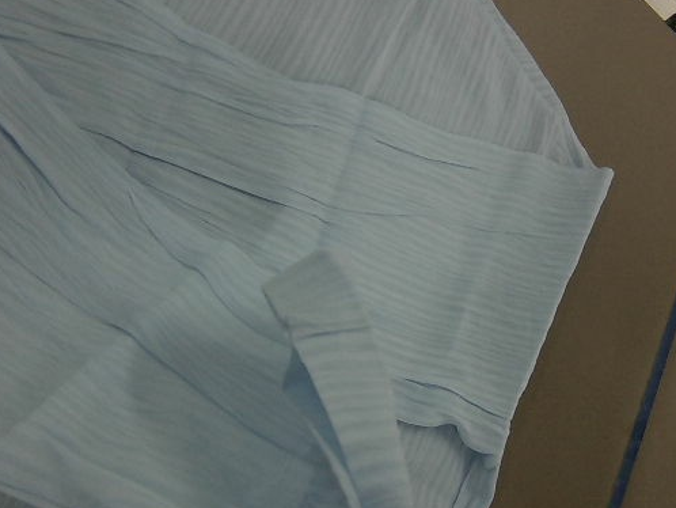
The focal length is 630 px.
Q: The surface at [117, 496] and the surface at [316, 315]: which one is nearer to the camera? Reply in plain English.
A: It's the surface at [316, 315].
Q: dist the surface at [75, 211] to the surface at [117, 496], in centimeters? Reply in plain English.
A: The distance is about 11.7 cm.
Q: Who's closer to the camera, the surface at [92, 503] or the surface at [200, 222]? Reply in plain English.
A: The surface at [92, 503] is the nearer one.
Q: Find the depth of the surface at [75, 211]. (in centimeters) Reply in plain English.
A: I'd estimate 26.9 cm.
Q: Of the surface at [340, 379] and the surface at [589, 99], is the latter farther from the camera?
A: yes
